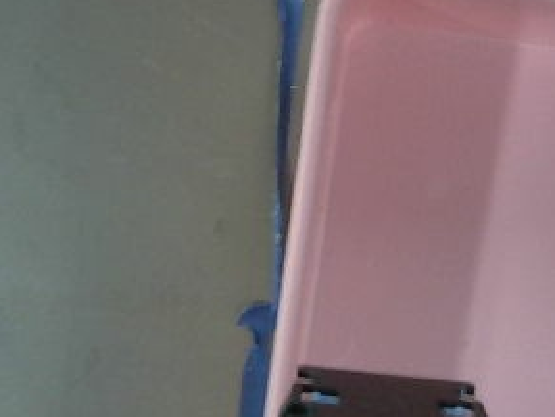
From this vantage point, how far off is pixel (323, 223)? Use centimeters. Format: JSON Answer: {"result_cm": 32.3}
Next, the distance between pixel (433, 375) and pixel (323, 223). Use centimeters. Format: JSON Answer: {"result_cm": 7.1}
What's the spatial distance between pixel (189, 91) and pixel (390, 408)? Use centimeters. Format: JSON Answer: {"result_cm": 19.6}
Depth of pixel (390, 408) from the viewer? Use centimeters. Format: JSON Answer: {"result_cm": 14.8}
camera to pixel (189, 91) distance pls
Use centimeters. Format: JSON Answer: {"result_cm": 32.1}
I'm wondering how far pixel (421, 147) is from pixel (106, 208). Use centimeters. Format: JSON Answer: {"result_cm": 11.7}
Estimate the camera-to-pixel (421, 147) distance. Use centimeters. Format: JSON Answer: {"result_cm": 31.8}
